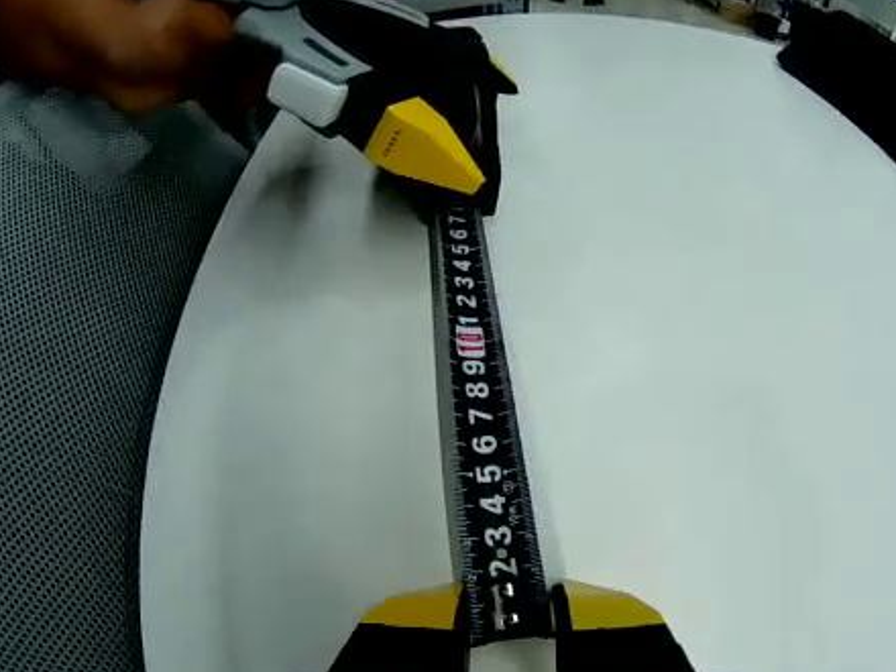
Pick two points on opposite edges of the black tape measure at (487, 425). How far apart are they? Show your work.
Real size ≈ 2.4 cm
Endpoints: (444, 433), (517, 420)
Apparent size = √((517 − 444)² + (433 − 420)²) = 74 px
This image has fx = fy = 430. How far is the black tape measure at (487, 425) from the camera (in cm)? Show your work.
Distance = focal length × real size / apparent size = 430 × 2.4 / 74 = 13.9 cm
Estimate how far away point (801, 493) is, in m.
0.133
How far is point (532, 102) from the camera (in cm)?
26.3
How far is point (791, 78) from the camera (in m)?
0.334
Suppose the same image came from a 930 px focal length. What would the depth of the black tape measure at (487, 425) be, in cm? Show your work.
Distance = focal length × real size / apparent size = 930 × 2.4 / 74 = 30.2 cm
